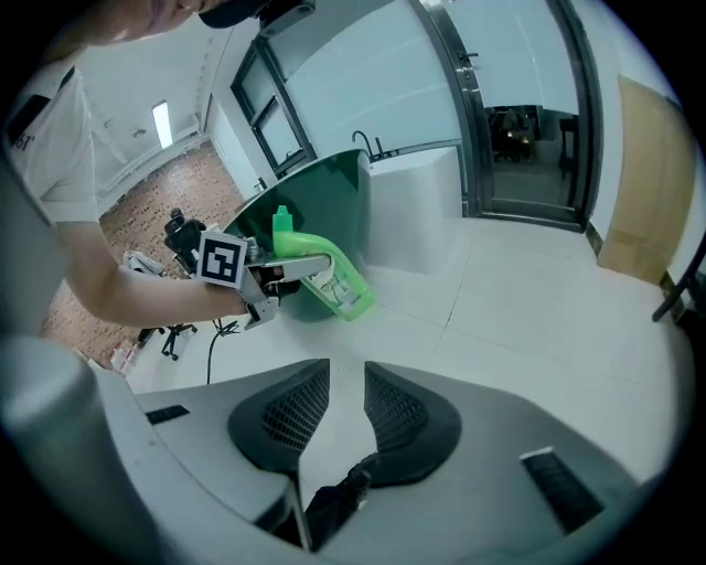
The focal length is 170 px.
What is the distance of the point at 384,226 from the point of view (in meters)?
0.80

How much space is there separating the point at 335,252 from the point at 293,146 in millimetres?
2218

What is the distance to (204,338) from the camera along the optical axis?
3.787 feet

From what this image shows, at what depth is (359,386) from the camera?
1.884 feet

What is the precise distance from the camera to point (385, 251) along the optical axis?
925mm

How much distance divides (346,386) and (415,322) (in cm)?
39.4

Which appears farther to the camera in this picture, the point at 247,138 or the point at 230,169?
the point at 230,169

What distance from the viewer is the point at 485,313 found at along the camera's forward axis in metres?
0.58

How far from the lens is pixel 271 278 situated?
246 mm

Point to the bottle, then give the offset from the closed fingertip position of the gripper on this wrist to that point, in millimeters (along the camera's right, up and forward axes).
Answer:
(332,279), offset (-24, 54, 174)

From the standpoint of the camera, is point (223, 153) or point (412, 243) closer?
point (412, 243)

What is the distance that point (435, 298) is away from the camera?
740 millimetres

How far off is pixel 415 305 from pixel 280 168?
249.7cm

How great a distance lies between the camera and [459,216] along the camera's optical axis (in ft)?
3.45

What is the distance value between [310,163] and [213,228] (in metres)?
3.02

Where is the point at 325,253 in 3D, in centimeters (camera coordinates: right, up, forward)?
(-4.1, 4.4, 26.9)

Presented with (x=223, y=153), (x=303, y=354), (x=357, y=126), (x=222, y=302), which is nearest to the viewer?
(x=222, y=302)

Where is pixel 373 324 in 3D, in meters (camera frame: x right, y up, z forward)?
(0.107, -0.213, 0.765)
